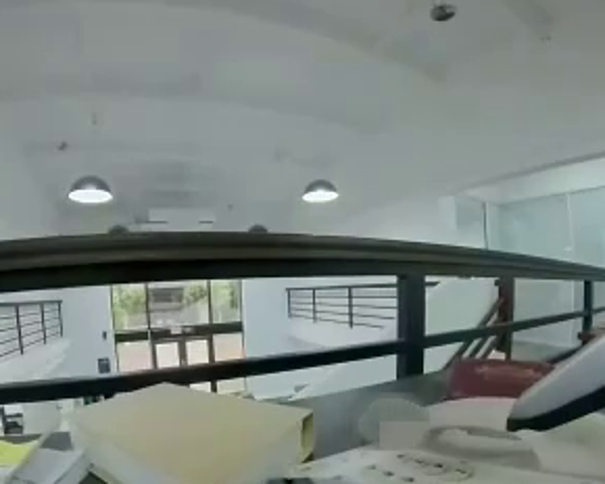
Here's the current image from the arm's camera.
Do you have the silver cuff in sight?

no

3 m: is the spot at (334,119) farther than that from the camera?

yes

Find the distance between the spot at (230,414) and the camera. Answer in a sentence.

I'd estimate 0.30 m.

